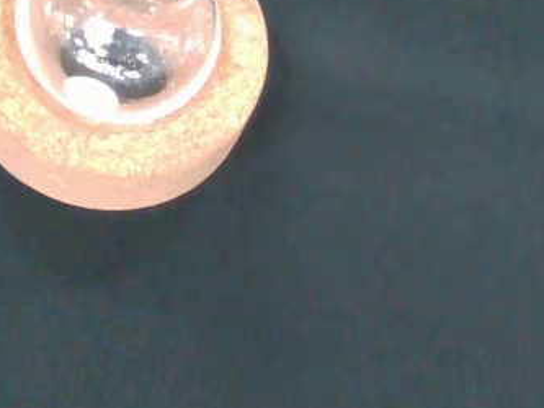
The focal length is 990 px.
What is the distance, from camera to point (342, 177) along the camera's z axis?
295 mm

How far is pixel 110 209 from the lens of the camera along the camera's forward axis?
0.27 meters

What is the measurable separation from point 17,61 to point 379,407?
133 mm

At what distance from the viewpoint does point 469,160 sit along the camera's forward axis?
12.05 inches

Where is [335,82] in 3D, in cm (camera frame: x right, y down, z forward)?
(1.9, -3.7, 30.3)

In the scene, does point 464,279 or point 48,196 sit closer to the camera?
point 48,196

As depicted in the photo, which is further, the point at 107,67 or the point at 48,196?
the point at 48,196

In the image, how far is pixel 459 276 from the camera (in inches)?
11.59

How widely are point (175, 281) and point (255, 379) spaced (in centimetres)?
3.5

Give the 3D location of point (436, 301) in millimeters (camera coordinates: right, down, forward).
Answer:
(48, 29, 290)

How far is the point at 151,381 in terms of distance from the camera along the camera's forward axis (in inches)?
10.47

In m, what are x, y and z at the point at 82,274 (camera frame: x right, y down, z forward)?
(-0.050, 0.019, 0.270)

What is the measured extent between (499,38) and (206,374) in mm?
145

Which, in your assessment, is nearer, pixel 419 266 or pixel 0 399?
pixel 0 399

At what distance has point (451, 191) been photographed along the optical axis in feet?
0.99

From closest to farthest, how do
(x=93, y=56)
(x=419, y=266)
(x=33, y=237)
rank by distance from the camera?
(x=93, y=56), (x=33, y=237), (x=419, y=266)

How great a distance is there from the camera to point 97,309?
26.8 cm

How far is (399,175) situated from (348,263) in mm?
33

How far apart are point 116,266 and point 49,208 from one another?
0.02 meters

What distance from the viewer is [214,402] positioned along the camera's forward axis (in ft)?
0.88

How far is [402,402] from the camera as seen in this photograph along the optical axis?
11.00 inches

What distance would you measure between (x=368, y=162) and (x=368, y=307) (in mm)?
44

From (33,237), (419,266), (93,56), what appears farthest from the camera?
(419,266)
